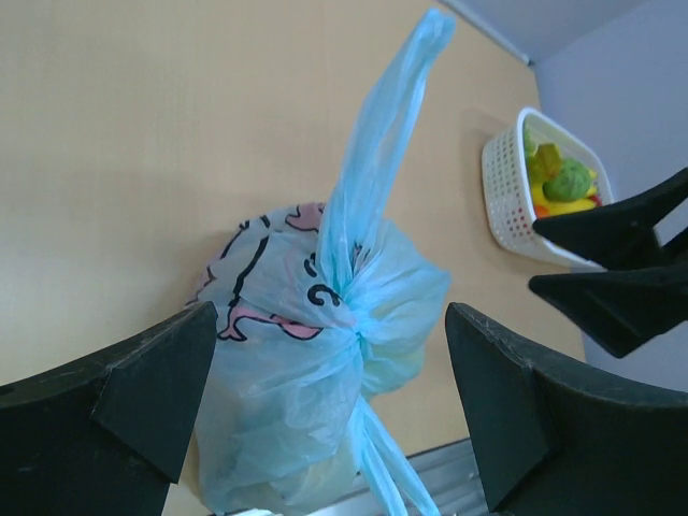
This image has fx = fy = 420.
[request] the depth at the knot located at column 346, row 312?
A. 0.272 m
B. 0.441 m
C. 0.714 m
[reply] A.
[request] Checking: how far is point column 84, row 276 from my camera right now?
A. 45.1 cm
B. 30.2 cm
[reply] B.
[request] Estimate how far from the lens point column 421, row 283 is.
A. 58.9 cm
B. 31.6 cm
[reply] B.
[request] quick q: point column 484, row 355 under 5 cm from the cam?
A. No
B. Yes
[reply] A.
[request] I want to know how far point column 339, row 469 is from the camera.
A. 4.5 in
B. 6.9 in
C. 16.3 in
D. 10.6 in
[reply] D.
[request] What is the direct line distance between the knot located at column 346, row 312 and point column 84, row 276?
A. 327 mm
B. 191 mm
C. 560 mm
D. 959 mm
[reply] B.
